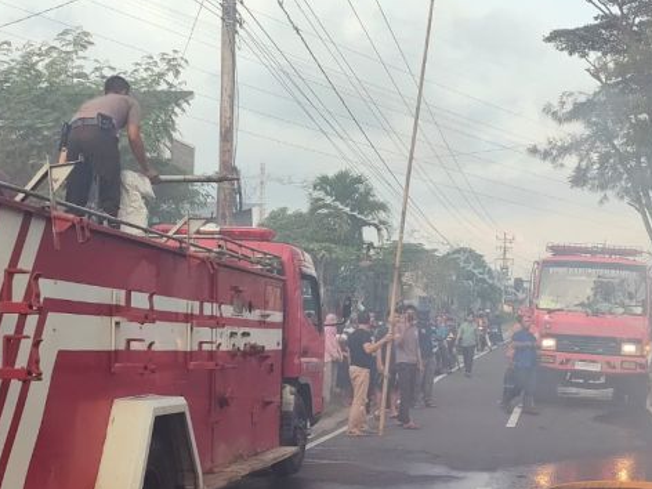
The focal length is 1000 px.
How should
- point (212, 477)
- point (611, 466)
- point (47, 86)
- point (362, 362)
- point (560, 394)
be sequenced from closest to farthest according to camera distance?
1. point (212, 477)
2. point (611, 466)
3. point (362, 362)
4. point (47, 86)
5. point (560, 394)

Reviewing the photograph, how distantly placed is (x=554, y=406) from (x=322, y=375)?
911cm

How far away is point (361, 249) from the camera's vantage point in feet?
97.2

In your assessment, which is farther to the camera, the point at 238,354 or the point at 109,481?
the point at 238,354

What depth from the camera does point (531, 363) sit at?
18.2m

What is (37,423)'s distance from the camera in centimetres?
531

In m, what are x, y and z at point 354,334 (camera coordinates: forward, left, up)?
(14.97, -0.43, -1.35)

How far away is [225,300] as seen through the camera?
312 inches

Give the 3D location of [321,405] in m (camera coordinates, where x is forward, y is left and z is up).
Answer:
(11.70, 0.05, -1.88)

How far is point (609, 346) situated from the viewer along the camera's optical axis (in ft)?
63.2

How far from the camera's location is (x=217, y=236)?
875 centimetres

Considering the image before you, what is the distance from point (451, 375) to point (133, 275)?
81.4ft

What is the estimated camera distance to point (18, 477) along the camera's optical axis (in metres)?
5.14

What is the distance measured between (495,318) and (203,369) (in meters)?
53.4

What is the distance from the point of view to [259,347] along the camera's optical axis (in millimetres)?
8802

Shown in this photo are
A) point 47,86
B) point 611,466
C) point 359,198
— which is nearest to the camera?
point 611,466

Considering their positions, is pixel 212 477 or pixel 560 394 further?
pixel 560 394

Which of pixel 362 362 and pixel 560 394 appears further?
pixel 560 394

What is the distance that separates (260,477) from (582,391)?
15.7 metres

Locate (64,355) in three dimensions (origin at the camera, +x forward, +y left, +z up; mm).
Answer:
(5520, 1378, -600)

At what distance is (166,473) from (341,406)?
40.9 feet

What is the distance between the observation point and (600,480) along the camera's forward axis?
1042cm

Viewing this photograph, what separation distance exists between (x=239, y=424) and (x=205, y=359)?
1.13 metres
